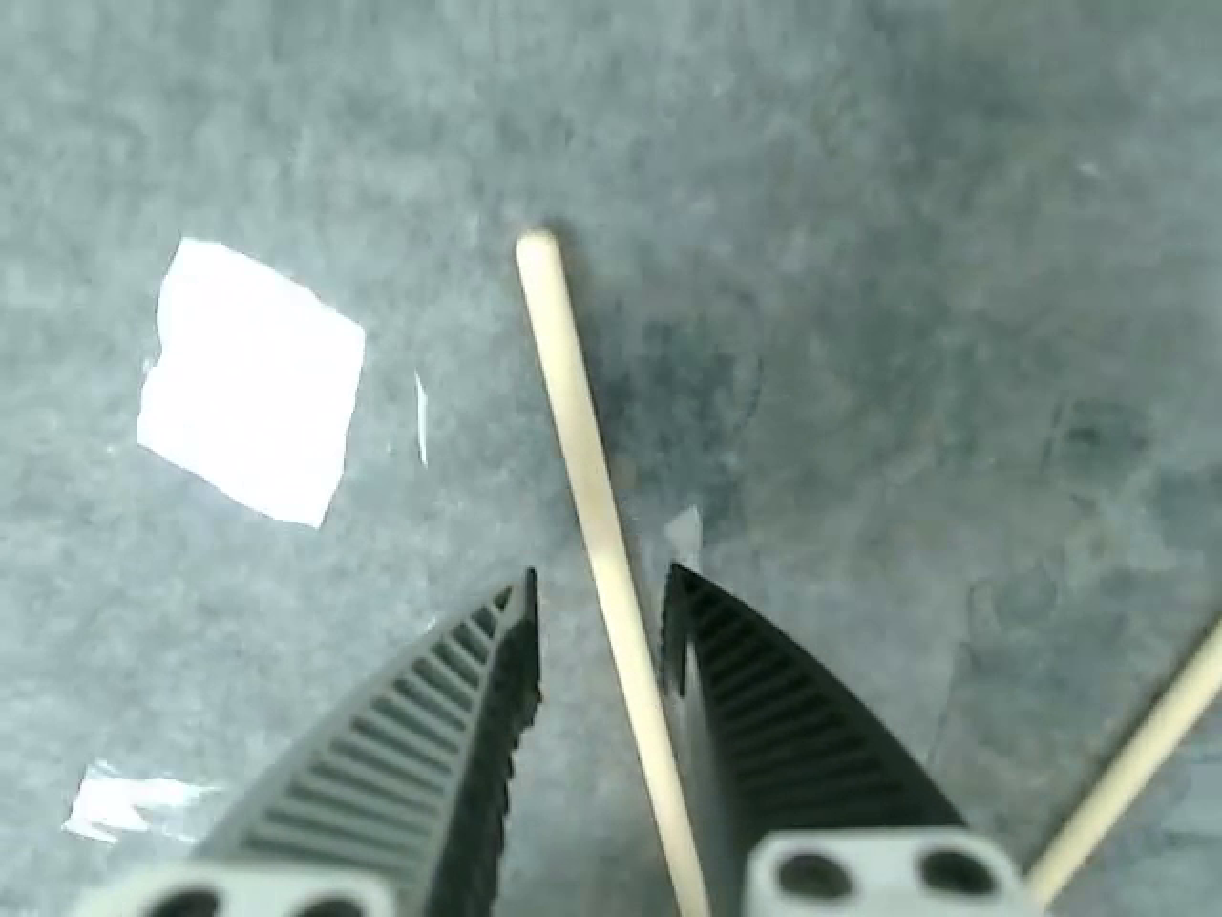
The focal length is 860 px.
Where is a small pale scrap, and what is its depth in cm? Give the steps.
Location: (249, 400)
Edge pixels: (156, 365), (354, 400)
Size in the image = √((354 - 156)² + (400 - 365)²) = 201 px
Actual size ≈ 2.8 cm
Depth = focal length × actual size / size in the image = 860 × 2.8 / 201 = 12.0 cm
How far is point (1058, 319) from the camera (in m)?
0.13
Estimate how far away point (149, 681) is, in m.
0.14
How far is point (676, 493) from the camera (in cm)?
13.6
